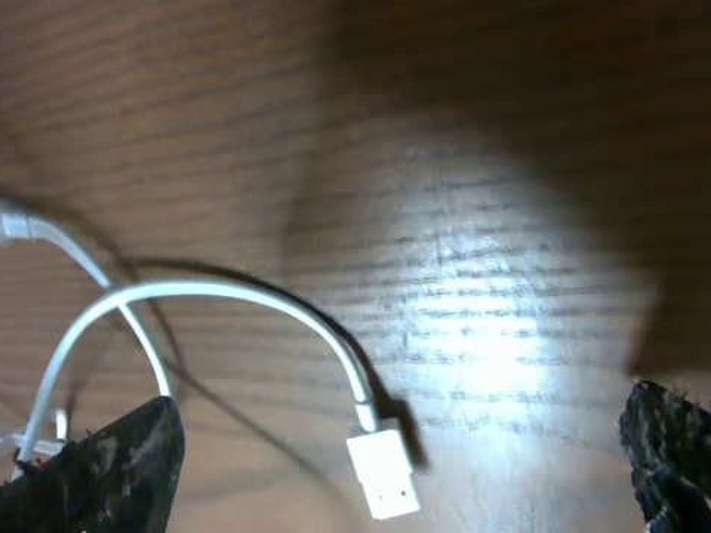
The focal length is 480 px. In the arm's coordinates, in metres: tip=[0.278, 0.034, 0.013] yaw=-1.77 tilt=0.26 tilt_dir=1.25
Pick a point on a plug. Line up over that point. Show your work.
Plug: at (375, 449)
Spot straight below the gripper: (417, 366)
Offset right in the image ≈ -0.010 m
Offset up in the image ≈ -0.026 m
Image right, in the arm's axes = (cos(yaw), sin(yaw)) = (cos(-1.77), sin(-1.77)) = (-0.198, -0.980)
Image up, in the arm's axes = (-sin(yaw), cos(yaw)) = (0.980, -0.198)
Move = offset right × image right + offset up × image up = -0.010 × (-0.198, -0.980) + (-0.026) × (0.980, -0.198) = (-0.024, 0.015) m
New position = tip + move = (0.278, 0.034) + (-0.024, 0.015) = (0.254, 0.049) m
Length of the move = √((-0.024)² + 0.015²) = 0.028 m
Lined up before moving (within 0.02 m)? 0.028 ≥ 0.02, so no
